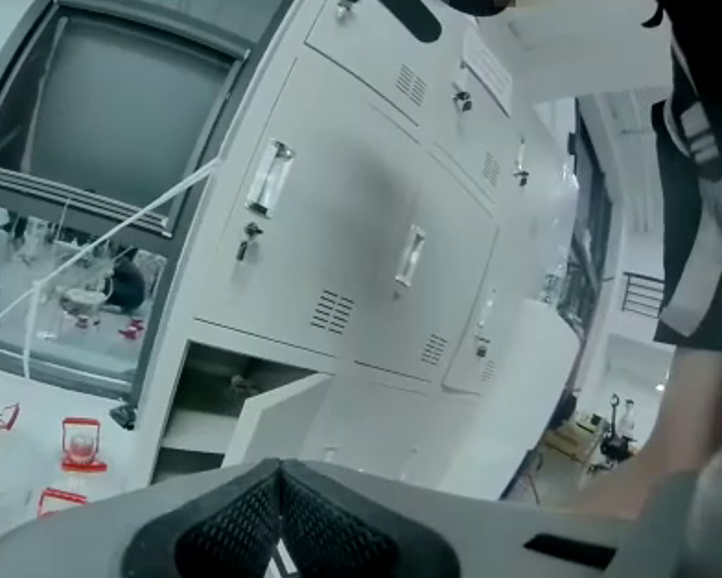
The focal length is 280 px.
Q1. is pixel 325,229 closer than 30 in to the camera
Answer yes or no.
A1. Yes.

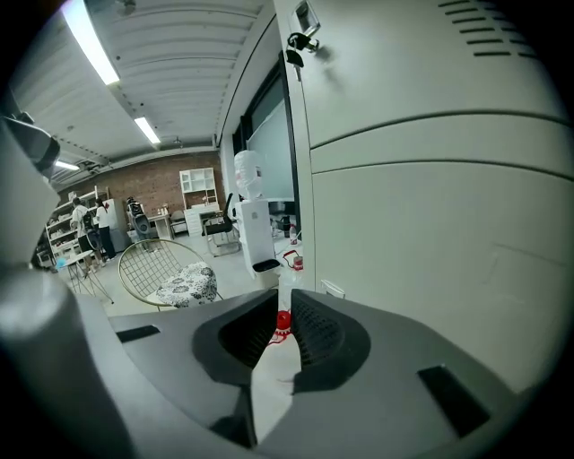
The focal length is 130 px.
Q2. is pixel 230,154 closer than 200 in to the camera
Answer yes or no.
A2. Yes.

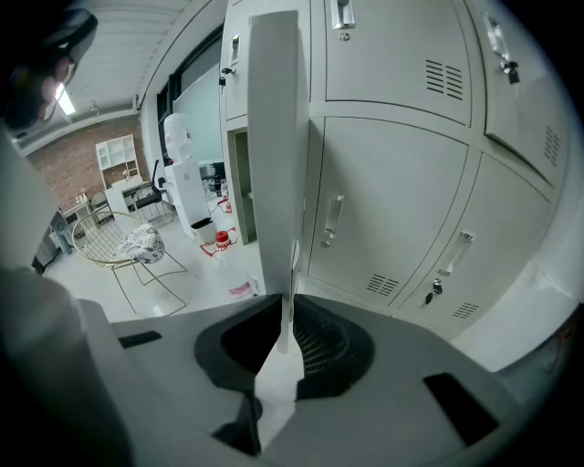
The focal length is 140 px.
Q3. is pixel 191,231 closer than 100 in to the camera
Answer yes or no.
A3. Yes.

